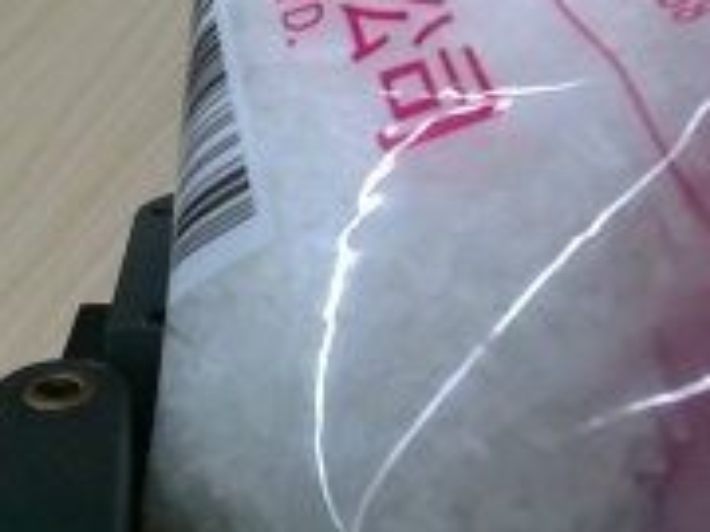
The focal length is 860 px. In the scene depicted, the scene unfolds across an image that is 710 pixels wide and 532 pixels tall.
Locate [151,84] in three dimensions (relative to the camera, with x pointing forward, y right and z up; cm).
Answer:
(27.1, -6.6, 5.9)

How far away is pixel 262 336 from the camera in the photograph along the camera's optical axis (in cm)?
7.5

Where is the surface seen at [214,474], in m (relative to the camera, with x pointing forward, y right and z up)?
(0.072, -0.012, -0.018)

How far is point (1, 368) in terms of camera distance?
8.90 inches

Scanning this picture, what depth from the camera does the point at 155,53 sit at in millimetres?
280

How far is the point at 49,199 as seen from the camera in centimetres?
25.7

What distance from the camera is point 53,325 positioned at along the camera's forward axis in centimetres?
22.9

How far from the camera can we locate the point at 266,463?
7.1 cm

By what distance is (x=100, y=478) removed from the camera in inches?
2.56

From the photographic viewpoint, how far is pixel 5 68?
0.303m

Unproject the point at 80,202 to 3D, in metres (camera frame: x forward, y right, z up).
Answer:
(0.252, -0.084, 0.019)

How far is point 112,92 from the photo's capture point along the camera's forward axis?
0.276 metres
